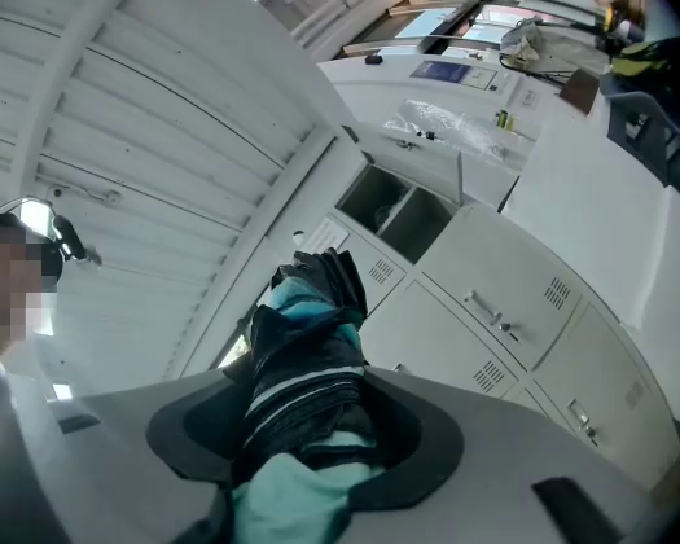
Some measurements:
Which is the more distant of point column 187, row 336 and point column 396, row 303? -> point column 187, row 336
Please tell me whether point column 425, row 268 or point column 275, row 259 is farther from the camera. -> point column 275, row 259
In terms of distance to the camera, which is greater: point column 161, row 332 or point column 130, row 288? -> point column 161, row 332
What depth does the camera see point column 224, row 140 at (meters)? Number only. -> 1.15
